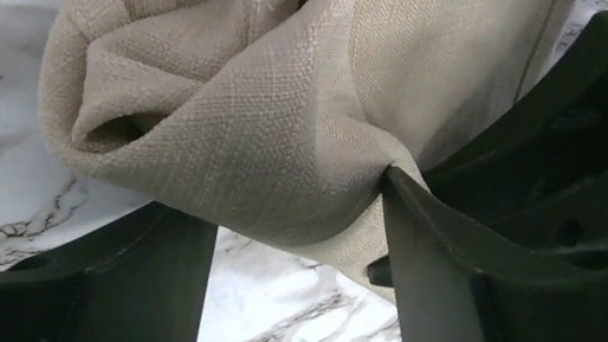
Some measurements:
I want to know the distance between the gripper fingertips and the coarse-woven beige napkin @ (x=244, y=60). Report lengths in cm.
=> 6.7 cm
